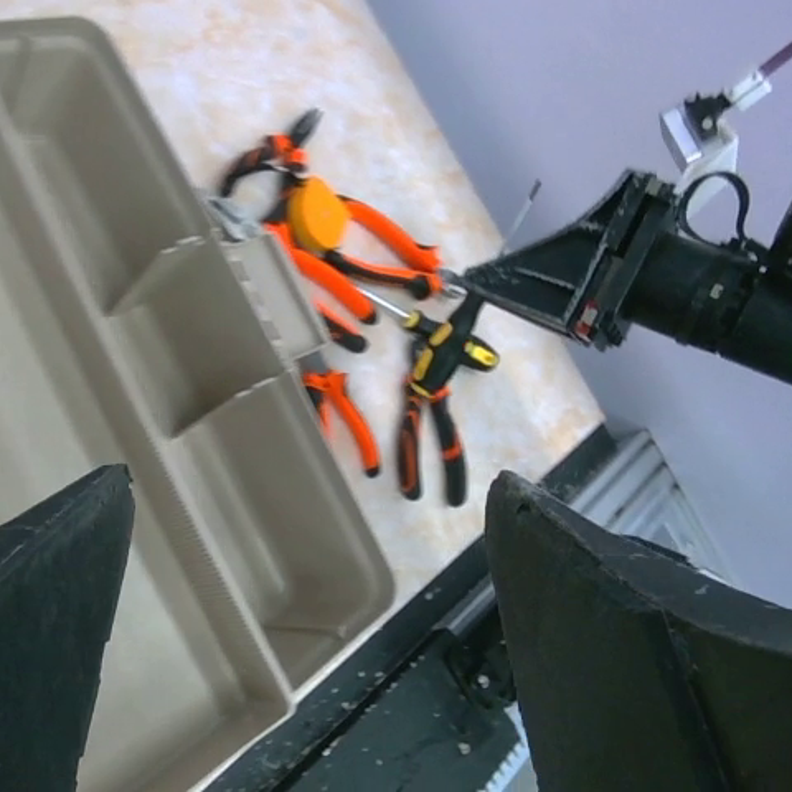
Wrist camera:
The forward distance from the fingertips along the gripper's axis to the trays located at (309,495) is 17.6 centimeters.
